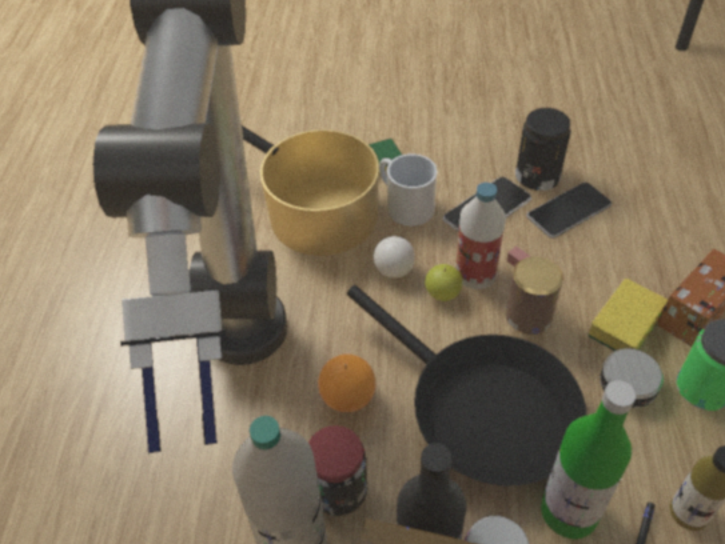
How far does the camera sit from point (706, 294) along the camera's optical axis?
1.160m

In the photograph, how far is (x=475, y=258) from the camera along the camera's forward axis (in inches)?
47.96

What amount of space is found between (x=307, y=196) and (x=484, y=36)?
0.630m

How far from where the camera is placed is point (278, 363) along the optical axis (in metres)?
1.196

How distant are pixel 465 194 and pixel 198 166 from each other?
71.5 cm

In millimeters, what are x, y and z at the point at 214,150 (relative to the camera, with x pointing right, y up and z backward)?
(-167, 138, -874)

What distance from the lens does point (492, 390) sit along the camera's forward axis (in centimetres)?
115.1

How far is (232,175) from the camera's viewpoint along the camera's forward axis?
1001 mm

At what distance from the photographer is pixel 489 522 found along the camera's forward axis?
2.983 feet

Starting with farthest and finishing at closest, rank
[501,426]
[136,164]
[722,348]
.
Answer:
[501,426]
[722,348]
[136,164]

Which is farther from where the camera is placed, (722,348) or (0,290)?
(0,290)

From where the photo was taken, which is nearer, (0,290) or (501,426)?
(501,426)

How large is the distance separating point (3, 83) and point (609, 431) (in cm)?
145.8

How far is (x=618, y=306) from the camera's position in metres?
1.203

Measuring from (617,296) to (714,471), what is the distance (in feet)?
1.167

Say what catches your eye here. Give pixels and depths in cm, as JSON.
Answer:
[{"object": "pot", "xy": [319, 184], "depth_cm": 144.0}, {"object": "mug", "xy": [410, 199], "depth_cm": 132.1}, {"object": "bottle", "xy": [481, 239], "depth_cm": 118.3}, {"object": "box", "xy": [702, 296], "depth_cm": 115.7}]

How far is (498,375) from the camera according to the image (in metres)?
1.166

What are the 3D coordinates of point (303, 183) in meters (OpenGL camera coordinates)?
(-0.109, 0.166, -1.443)
